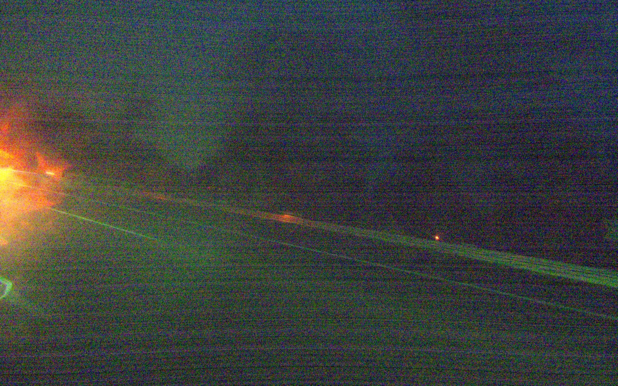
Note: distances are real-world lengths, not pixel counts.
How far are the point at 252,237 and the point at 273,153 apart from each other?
1326cm

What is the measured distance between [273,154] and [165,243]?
16.3 metres

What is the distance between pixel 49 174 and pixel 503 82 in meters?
35.8

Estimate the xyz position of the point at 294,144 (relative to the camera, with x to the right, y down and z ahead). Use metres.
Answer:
(-1.23, -4.23, 24.40)

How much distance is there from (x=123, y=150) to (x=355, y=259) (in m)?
47.2

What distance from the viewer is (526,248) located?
10.2 m

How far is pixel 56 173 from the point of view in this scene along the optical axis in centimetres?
2824

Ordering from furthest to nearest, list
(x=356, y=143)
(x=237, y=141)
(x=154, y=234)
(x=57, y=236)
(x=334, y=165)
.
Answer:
(x=334, y=165) > (x=237, y=141) > (x=356, y=143) > (x=154, y=234) > (x=57, y=236)

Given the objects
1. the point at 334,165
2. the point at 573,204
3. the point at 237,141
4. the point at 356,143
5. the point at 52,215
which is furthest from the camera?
the point at 573,204

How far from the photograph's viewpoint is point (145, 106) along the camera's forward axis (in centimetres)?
4755

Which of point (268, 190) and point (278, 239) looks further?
point (268, 190)

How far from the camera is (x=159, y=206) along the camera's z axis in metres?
19.3

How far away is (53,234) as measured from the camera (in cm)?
718

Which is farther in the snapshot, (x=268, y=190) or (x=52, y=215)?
(x=268, y=190)

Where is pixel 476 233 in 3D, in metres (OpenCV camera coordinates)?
(5.74, 1.07, 11.01)

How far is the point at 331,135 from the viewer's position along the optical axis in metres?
23.1

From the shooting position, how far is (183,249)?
7.64 meters

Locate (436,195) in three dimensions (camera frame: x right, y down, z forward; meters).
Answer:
(6.37, -0.31, 16.04)

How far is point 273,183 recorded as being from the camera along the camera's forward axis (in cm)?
2512

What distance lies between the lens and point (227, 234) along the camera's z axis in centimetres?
1126

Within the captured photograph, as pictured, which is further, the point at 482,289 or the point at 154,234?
the point at 154,234

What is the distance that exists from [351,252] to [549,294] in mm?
5141

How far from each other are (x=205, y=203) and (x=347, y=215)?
879 cm
